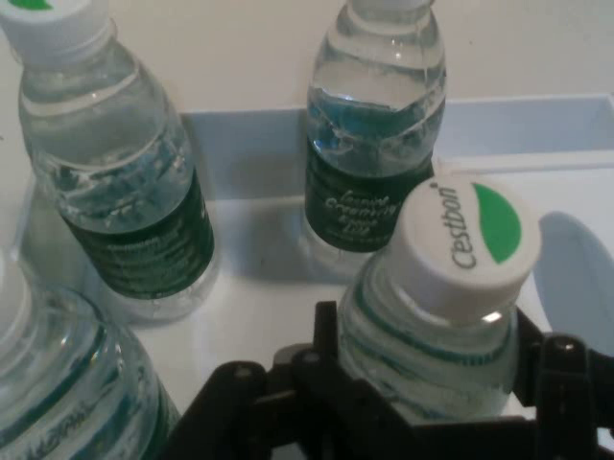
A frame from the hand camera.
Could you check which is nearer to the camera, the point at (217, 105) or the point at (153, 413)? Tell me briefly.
Going with the point at (153, 413).

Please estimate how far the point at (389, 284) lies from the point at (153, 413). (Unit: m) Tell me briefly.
Roughly 0.096 m.

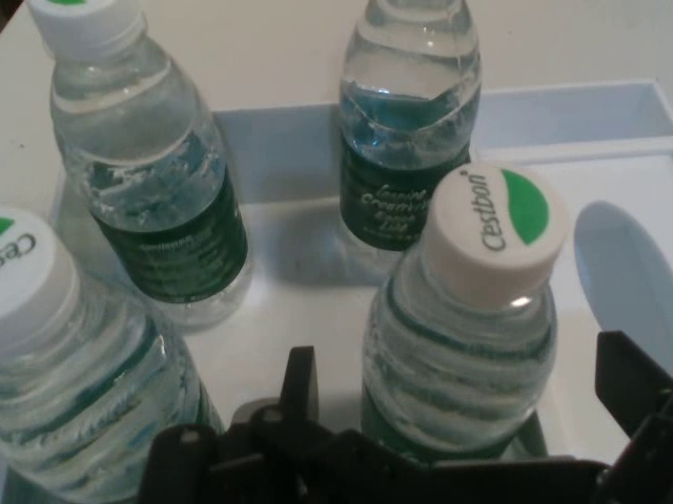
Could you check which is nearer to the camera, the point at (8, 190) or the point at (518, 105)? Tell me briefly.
Going with the point at (518, 105).

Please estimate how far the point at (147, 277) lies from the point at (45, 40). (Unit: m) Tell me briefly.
Roughly 0.118 m.

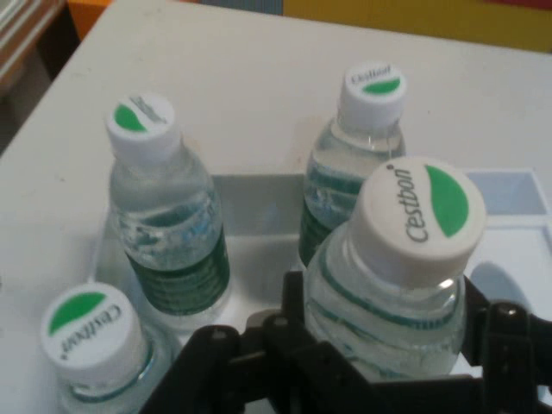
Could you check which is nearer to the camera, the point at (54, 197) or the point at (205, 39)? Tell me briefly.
Going with the point at (54, 197).

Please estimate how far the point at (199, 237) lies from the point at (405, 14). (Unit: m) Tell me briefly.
Roughly 0.667 m.

